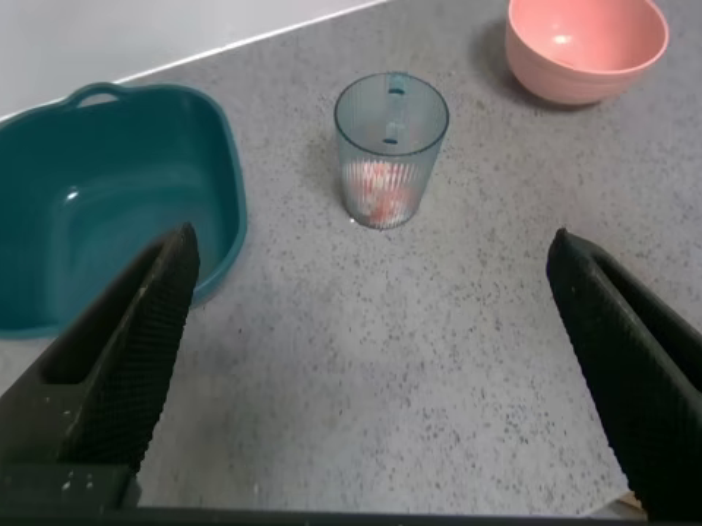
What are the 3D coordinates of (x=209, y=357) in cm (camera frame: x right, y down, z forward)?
(-11.1, 7.4, 36.5)

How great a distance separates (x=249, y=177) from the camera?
1.466 feet

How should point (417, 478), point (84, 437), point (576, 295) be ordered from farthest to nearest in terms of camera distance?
point (417, 478)
point (576, 295)
point (84, 437)

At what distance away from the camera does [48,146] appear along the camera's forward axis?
0.391 metres

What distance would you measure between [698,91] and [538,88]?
0.194 m

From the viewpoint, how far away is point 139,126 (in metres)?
0.413

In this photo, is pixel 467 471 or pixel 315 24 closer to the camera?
pixel 467 471

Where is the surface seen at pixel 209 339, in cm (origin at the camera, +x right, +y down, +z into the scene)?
(-11.3, 6.1, 37.2)

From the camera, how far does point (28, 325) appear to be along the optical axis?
1.130 feet

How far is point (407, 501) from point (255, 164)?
12.53 inches

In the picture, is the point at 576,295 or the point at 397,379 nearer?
the point at 576,295

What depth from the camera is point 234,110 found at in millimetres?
482

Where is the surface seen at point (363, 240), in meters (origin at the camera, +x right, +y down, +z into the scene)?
(0.010, -0.020, 0.418)

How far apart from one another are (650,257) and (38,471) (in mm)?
469

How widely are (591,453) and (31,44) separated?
1.981ft

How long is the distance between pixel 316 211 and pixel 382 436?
0.659ft

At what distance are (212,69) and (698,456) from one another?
53.5 cm

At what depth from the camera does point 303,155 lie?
458mm

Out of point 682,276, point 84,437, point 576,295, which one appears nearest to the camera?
point 84,437

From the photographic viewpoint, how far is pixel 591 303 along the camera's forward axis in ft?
0.334

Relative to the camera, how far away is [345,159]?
0.361 m

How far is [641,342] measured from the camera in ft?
0.285

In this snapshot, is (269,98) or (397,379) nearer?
(397,379)
